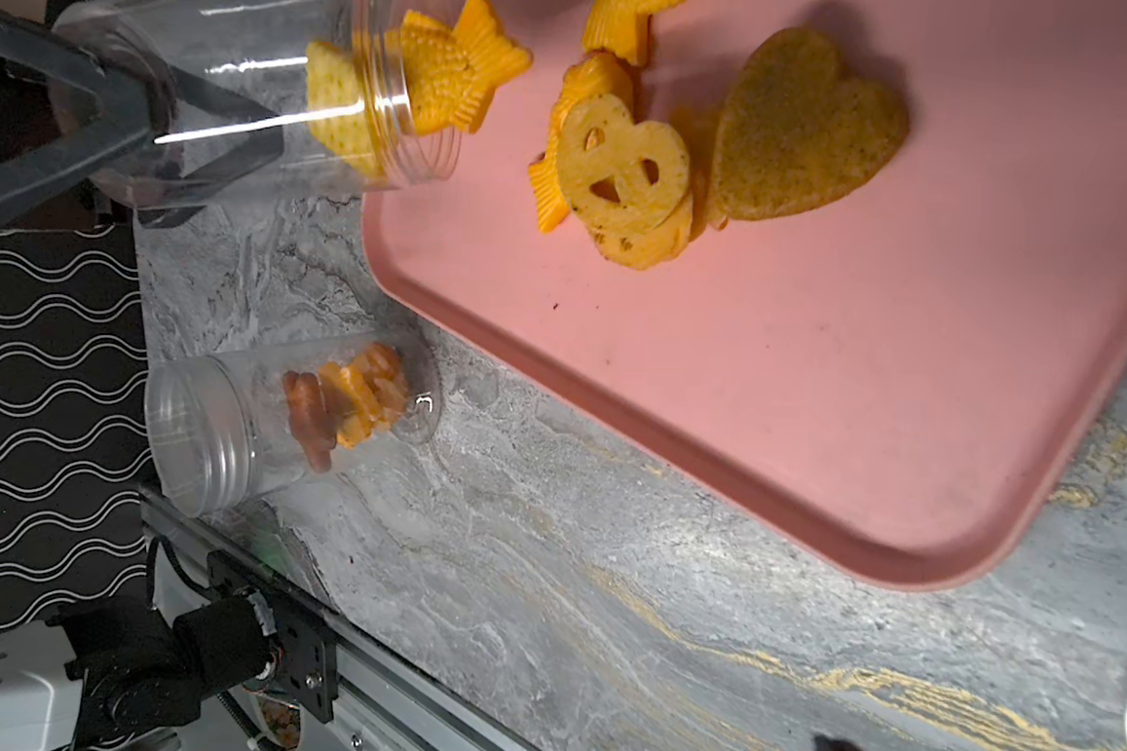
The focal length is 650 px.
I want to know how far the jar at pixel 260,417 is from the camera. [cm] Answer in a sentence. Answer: In this image, the depth of the jar at pixel 260,417 is roughly 28.7 cm.
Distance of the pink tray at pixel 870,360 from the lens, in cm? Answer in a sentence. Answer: From the lens, the pink tray at pixel 870,360 is about 19.9 cm away.
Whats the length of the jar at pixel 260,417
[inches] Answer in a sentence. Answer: Based on the photo, the length of the jar at pixel 260,417 is estimated at 5.6 in.
